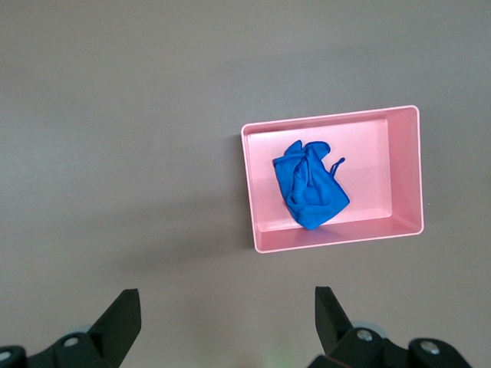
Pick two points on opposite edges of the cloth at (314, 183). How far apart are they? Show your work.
Actual size ≈ 16.7 cm
Edge pixels: (303, 145), (325, 221)
Size in pixels = √((325 - 303)² + (221 - 145)²) = 79 px
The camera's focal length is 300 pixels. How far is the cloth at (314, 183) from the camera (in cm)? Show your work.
Distance = focal length × actual size / size in pixels = 300 × 16.7 / 79 = 63.4 cm
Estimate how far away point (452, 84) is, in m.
0.61
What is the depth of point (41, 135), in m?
0.62
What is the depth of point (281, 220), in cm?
65.4
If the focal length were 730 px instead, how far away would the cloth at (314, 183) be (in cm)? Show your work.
Distance = focal length × actual size / size in pixels = 730 × 16.7 / 79 = 154.3 cm
